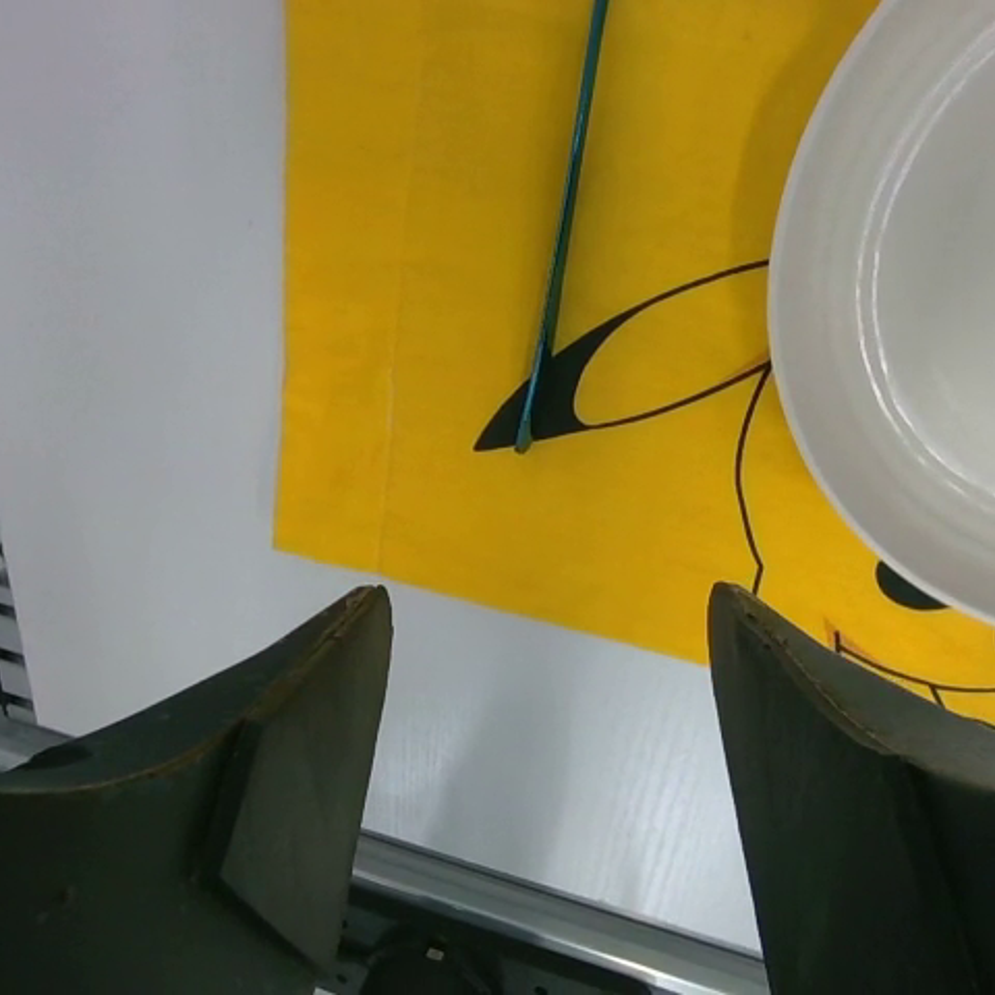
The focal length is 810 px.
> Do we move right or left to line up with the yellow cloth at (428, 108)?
Left.
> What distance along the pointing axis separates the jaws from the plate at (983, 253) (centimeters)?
Around 10.4 cm.
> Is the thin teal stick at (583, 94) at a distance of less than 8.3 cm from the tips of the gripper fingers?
No.
